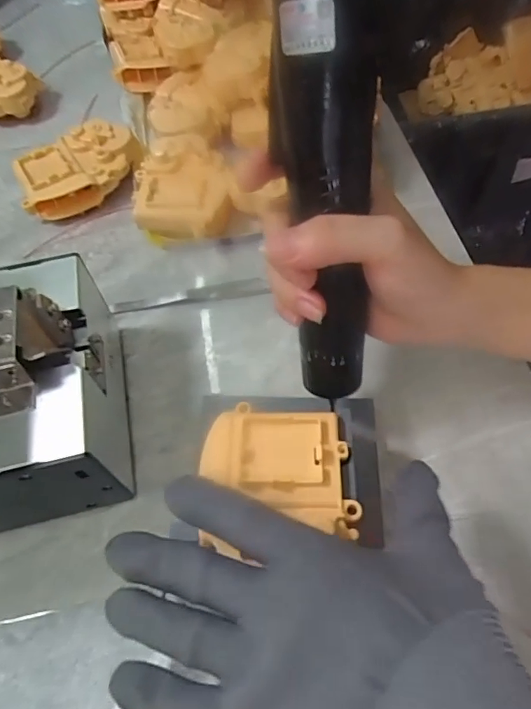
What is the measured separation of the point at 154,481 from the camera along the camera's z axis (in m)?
0.299

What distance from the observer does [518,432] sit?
30.5 centimetres

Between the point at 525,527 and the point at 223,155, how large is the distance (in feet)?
1.127

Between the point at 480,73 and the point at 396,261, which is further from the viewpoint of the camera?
the point at 480,73

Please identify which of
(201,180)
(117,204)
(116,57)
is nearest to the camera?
(201,180)

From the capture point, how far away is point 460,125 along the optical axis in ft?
1.942

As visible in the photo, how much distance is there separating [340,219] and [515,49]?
916mm

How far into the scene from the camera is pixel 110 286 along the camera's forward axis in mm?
380

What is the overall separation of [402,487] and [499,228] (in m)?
0.671

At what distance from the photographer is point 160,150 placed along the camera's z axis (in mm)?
401

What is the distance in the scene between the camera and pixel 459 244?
1.239 feet

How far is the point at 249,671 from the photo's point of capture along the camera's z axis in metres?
0.175

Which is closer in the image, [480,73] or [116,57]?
[116,57]

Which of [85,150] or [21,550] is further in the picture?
[85,150]

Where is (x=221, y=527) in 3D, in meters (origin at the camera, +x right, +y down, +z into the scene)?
(-0.018, 0.072, 0.209)

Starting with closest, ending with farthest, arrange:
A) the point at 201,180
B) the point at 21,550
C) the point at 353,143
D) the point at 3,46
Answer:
the point at 353,143
the point at 21,550
the point at 201,180
the point at 3,46

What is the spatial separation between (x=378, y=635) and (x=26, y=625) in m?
0.201

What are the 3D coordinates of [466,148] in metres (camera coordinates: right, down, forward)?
(0.259, -0.265, 0.630)

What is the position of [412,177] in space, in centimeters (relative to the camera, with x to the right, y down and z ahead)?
(12.3, -14.7, 40.8)

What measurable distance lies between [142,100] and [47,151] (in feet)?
0.381

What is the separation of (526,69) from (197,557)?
3.262ft

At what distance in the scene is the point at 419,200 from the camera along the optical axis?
0.402 meters

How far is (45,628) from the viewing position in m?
0.266
